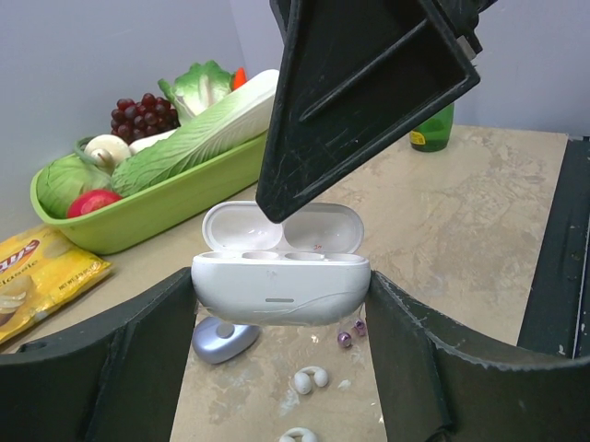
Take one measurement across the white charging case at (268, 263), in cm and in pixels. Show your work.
True span ≈ 6.3 cm
Endpoints: (193, 262), (369, 265)
Apparent span = √((369 − 193)² + (265 − 262)²) = 176 px
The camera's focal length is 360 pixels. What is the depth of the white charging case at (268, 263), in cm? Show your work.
Distance from the camera = focal length × true span ÷ apparent span = 360 × 6.3 ÷ 176 = 12.9 cm
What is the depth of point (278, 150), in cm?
12.3
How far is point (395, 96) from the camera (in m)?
0.12
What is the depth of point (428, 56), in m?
0.11
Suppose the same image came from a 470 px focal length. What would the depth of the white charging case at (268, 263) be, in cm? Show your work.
Distance from the camera = focal length × true span ÷ apparent span = 470 × 6.3 ÷ 176 = 16.8 cm
